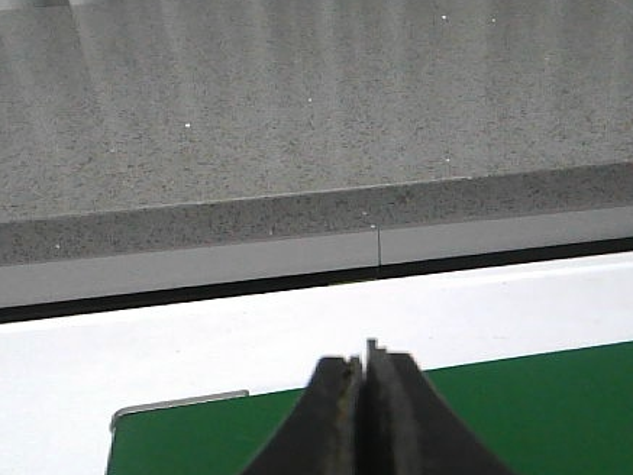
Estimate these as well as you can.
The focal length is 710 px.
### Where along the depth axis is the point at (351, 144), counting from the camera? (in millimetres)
634

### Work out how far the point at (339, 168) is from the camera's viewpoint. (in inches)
24

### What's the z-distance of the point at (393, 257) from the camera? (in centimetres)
62

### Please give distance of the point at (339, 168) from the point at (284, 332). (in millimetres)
144

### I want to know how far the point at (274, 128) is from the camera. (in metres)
0.68

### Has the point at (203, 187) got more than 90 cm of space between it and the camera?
No

